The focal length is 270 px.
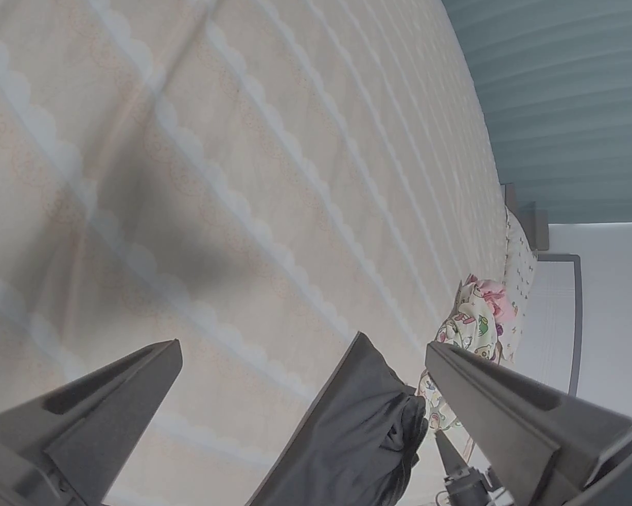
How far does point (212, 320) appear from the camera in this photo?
0.182 meters

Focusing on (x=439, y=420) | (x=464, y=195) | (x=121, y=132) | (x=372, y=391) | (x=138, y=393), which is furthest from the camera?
(x=464, y=195)

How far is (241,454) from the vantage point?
0.202 metres

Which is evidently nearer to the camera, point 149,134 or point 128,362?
point 128,362

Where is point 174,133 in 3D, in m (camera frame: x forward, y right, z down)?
(0.151, -0.093, -0.077)

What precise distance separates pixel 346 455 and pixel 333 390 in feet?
0.337

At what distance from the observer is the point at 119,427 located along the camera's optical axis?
0.055 meters

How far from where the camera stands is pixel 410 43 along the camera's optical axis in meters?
0.420

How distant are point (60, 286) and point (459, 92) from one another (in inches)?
38.23

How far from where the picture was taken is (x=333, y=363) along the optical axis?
0.925 feet

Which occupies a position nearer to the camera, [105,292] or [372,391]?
[105,292]

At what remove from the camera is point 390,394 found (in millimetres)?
336

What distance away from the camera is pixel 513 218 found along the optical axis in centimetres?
130.7

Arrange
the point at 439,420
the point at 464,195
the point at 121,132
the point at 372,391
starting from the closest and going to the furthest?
1. the point at 121,132
2. the point at 372,391
3. the point at 439,420
4. the point at 464,195

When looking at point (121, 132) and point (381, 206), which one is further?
point (381, 206)

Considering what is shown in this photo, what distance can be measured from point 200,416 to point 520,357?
162.4cm

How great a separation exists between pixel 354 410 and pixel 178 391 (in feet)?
0.687

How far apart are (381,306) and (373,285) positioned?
0.126ft

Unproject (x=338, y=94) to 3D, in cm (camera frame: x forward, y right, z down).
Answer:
(26.6, 2.7, -17.5)

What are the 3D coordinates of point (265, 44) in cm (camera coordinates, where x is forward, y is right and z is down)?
(19.1, -4.4, -18.4)

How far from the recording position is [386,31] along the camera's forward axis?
0.350 metres

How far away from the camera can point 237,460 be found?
19.9cm

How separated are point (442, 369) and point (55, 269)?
0.189m
